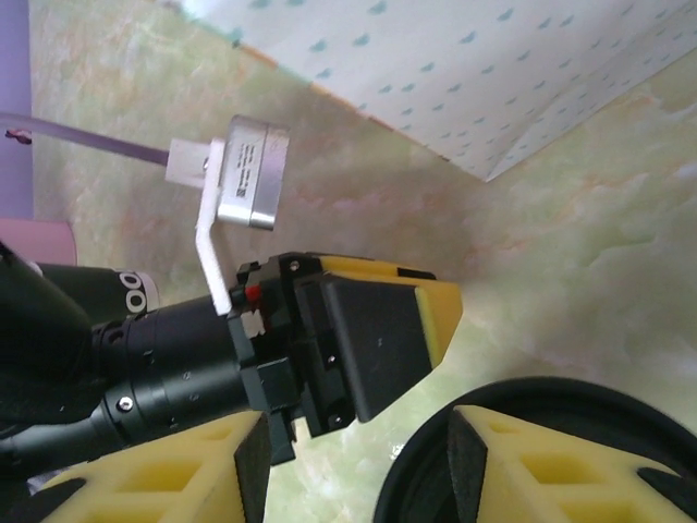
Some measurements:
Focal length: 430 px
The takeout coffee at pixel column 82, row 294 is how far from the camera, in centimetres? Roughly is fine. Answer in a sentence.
In this image, the depth of the takeout coffee at pixel column 82, row 294 is roughly 34 cm.

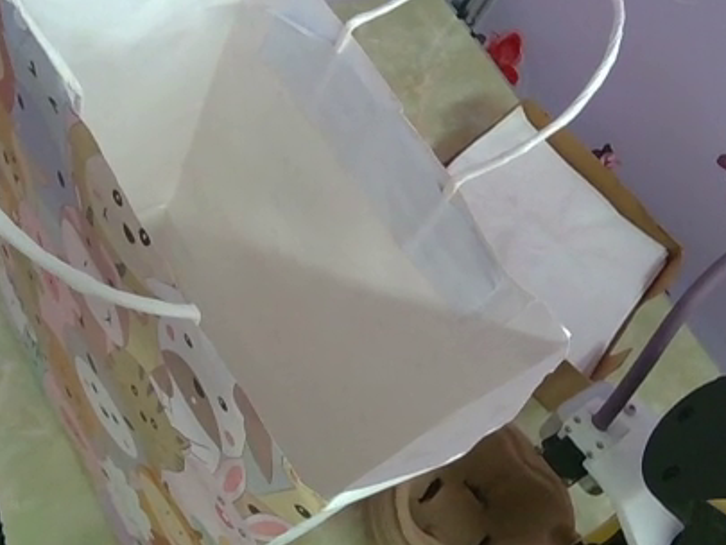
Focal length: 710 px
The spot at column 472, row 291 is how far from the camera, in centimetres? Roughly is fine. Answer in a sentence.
In this image, the depth of the spot at column 472, row 291 is roughly 28 cm.

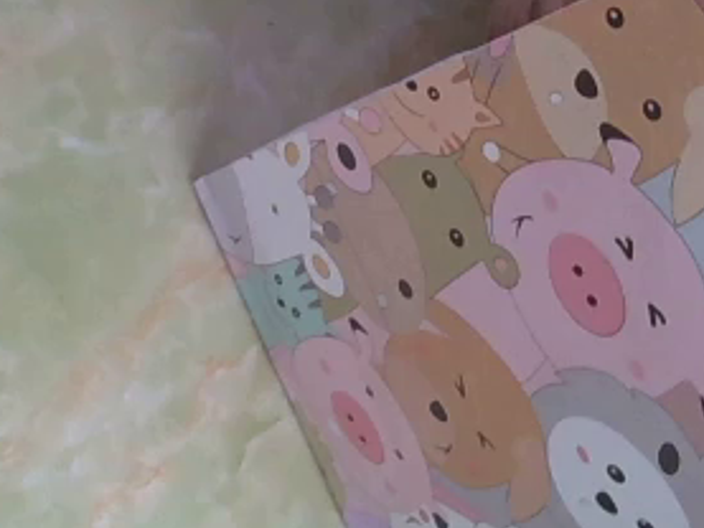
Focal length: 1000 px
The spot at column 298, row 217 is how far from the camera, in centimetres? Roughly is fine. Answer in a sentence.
In this image, the depth of the spot at column 298, row 217 is roughly 33 cm.

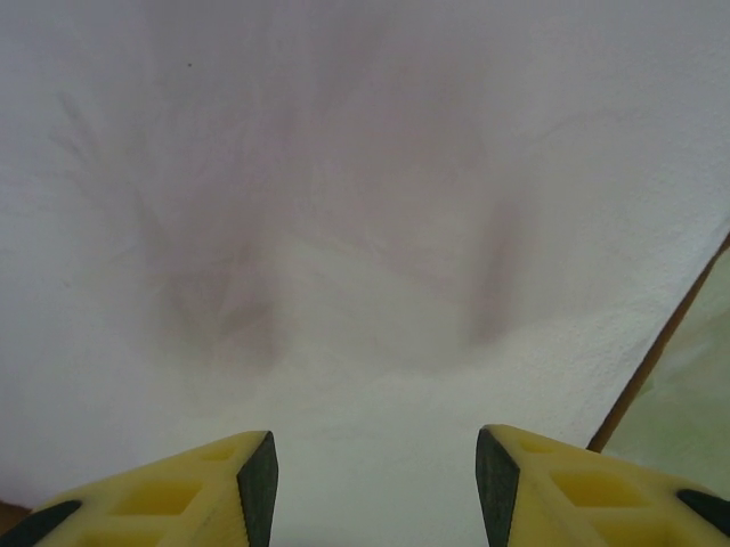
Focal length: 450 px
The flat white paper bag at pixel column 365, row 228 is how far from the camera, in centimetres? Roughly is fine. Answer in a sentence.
In this image, the depth of the flat white paper bag at pixel column 365, row 228 is roughly 10 cm.

